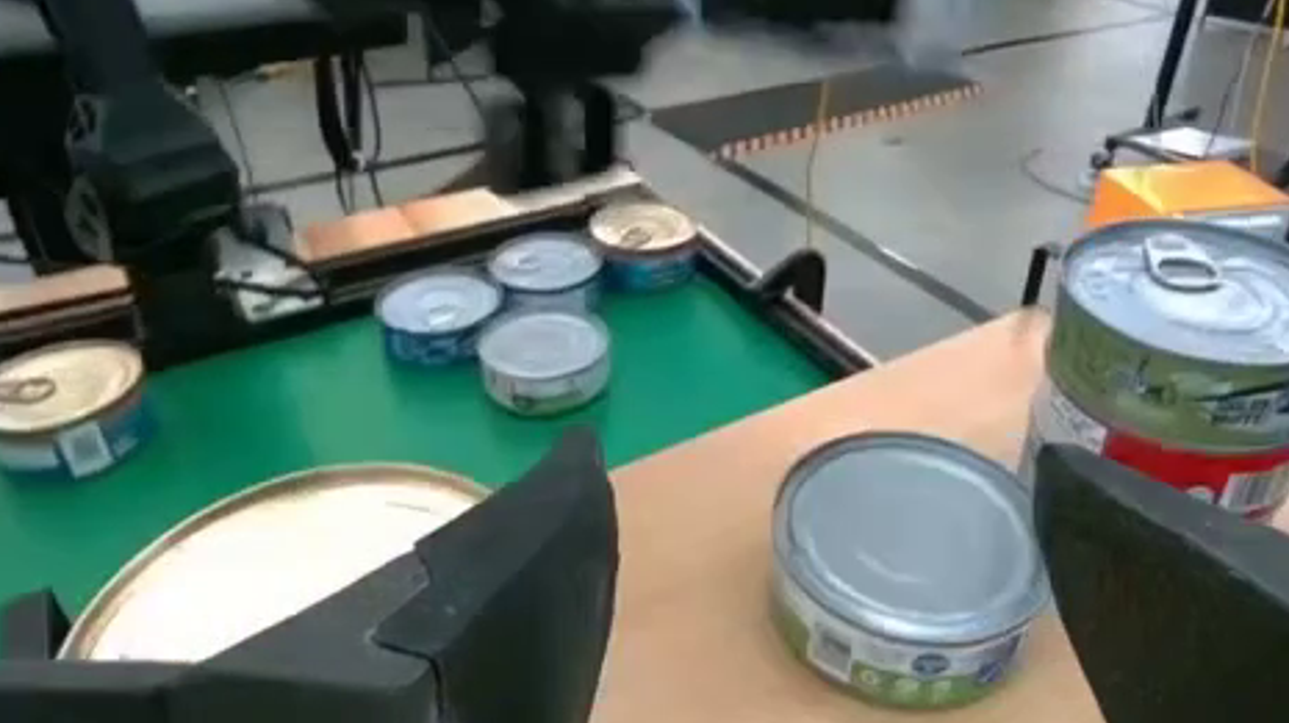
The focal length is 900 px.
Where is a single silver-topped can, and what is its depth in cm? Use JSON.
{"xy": [907, 560], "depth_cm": 25.8}
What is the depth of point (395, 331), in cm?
60.1
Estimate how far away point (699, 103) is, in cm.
354.9
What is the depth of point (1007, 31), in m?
4.66
